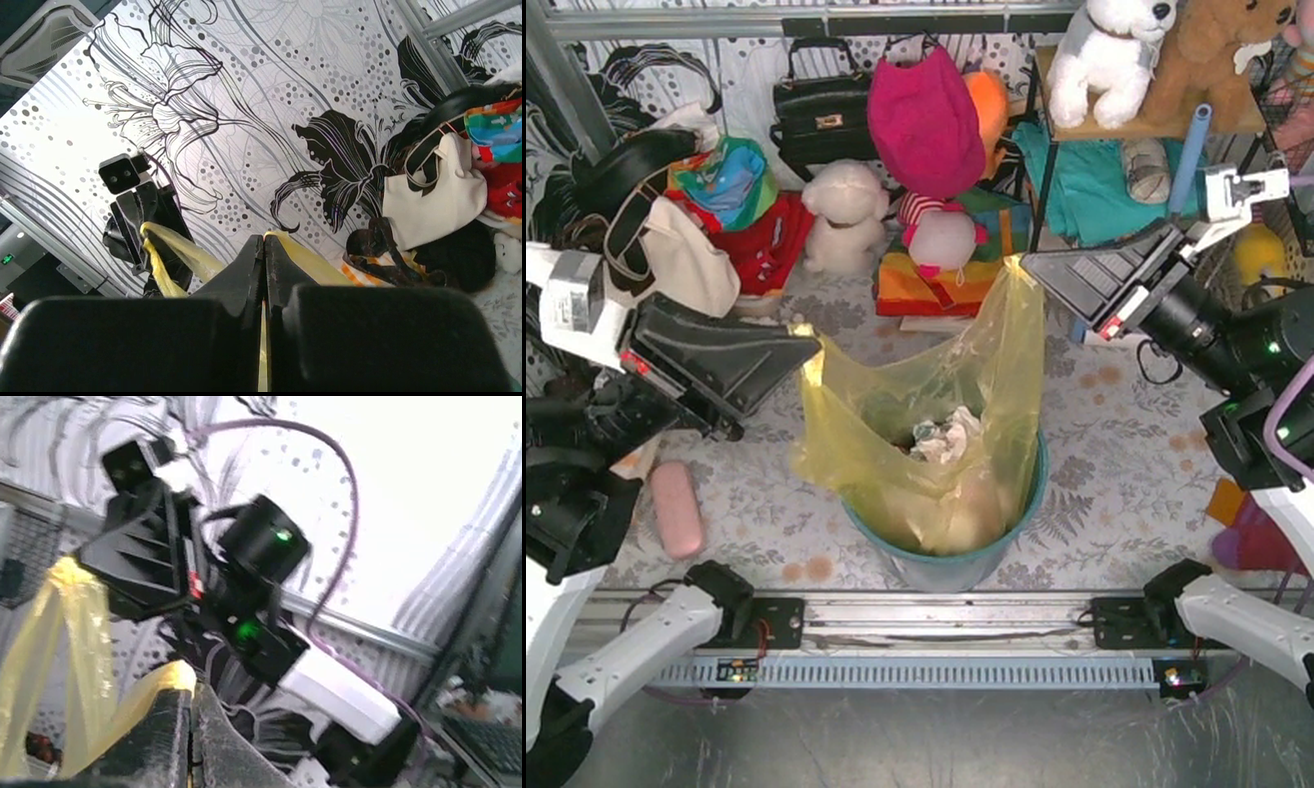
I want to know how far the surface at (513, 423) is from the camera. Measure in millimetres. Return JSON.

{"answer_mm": 802}

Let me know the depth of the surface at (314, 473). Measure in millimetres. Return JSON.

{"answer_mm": 829}

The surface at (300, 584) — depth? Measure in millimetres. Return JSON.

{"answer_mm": 871}

